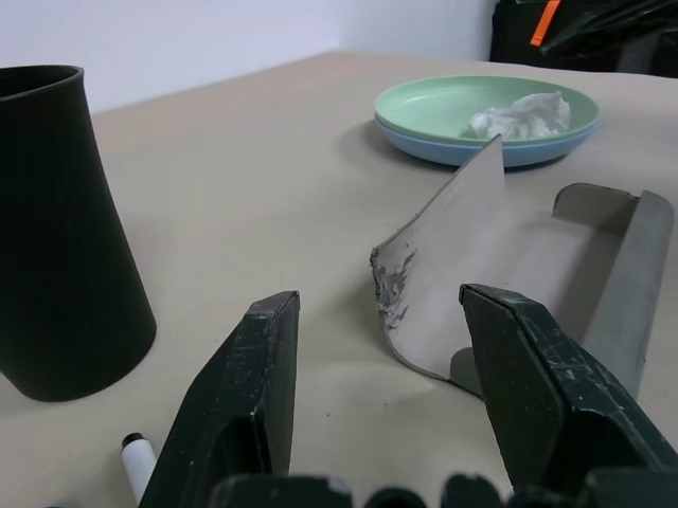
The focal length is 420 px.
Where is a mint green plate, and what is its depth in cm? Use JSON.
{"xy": [431, 110], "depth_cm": 41.0}
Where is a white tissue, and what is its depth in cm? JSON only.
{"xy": [540, 115], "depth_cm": 34.6}
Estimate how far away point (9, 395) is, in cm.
17.0
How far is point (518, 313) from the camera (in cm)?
7.9
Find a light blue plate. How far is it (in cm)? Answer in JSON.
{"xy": [452, 153], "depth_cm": 29.9}
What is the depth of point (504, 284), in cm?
20.0
